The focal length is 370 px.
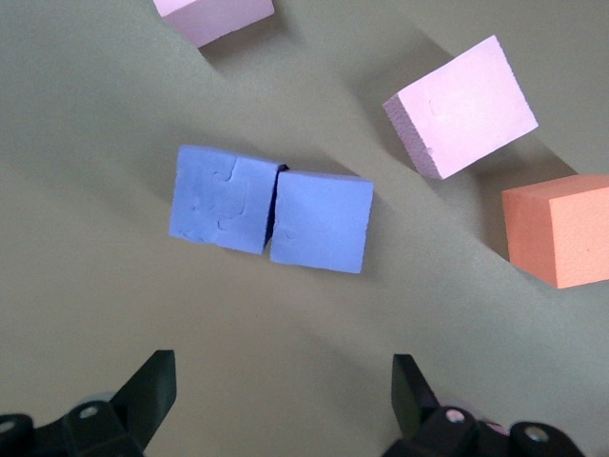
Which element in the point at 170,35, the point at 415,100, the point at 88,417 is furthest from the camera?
the point at 170,35

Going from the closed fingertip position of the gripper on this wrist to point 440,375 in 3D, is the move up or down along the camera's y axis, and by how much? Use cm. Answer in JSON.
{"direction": "down", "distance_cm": 6.2}

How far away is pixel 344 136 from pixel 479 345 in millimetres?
207

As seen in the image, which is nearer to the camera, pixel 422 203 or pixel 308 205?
pixel 308 205

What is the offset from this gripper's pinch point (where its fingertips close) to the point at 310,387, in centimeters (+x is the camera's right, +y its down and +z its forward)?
(1.3, 7.5, 16.0)

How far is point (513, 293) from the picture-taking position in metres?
0.30

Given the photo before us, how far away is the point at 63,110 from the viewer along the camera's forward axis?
28.3 cm

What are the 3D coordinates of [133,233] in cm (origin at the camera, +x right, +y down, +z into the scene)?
(-14.3, 0.1, 30.1)

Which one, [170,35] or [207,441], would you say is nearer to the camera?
[170,35]

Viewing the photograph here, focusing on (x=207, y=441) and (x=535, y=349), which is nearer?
(x=535, y=349)

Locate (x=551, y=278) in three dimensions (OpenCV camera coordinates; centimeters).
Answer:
(16.0, 3.0, 23.9)

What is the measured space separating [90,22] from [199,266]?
0.20 m

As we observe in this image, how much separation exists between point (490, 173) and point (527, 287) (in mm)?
99

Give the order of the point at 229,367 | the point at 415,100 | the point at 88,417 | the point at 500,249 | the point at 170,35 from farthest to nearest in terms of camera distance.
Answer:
the point at 229,367 > the point at 500,249 > the point at 170,35 > the point at 415,100 > the point at 88,417

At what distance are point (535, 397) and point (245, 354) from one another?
255mm

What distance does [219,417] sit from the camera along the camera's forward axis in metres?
0.33

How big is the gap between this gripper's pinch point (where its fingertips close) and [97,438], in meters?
0.09

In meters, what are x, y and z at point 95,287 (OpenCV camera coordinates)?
(-0.181, 0.046, 0.312)

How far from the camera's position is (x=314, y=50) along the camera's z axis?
269 mm

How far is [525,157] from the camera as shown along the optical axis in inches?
10.95

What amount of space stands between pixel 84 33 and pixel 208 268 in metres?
0.20

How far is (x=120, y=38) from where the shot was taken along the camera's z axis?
271mm

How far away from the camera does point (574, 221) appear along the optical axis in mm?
225

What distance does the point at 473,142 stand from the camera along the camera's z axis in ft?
0.72

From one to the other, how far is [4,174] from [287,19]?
256 millimetres

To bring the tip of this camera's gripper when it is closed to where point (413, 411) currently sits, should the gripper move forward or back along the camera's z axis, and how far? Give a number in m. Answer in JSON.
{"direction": "back", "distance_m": 0.045}

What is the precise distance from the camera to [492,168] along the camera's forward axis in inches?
11.06
